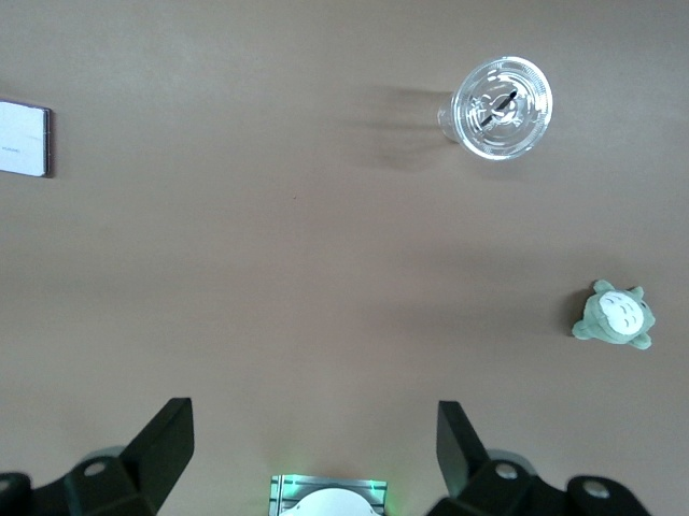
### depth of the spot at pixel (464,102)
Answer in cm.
40.7 centimetres

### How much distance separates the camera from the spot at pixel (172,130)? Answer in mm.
536 millimetres

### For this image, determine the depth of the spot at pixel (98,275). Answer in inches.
23.1 inches

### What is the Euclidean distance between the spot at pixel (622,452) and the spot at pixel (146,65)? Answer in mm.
945 millimetres

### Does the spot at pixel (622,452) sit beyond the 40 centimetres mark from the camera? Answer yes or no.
yes

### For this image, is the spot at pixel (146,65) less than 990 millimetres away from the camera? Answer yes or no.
yes

